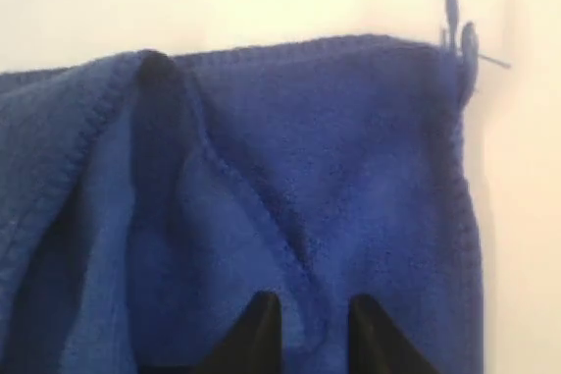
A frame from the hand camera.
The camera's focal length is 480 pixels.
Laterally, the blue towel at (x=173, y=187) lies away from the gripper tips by 4.3 centimeters left.
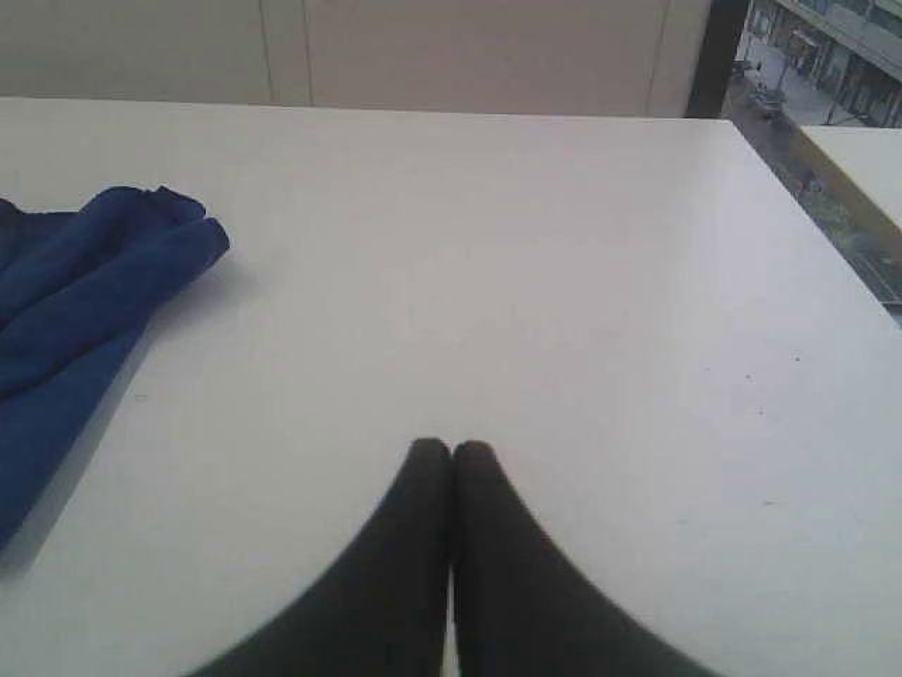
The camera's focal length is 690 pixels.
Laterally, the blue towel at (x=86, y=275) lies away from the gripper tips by 19.8 centimeters left.
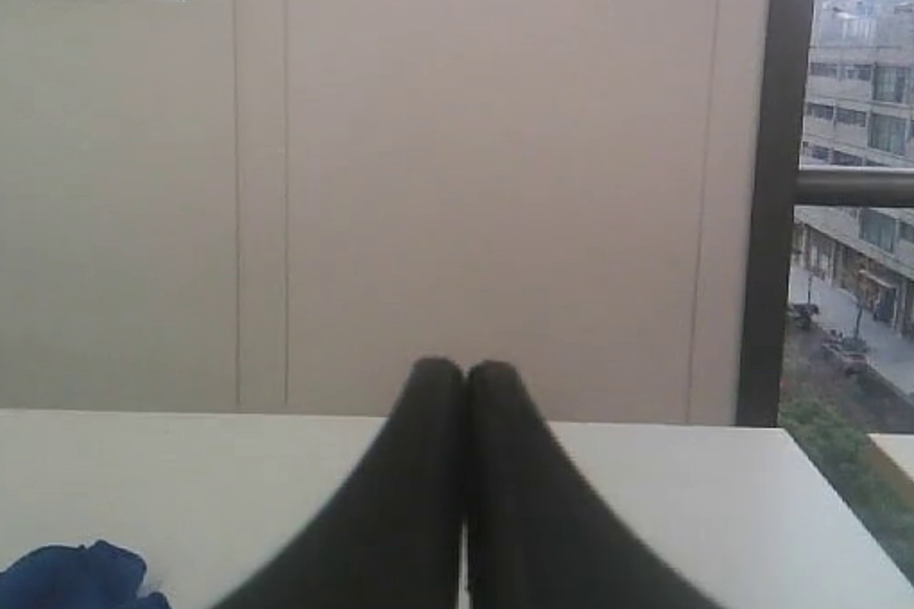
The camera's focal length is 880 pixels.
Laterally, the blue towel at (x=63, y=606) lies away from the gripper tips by 20.3 centimeters left.
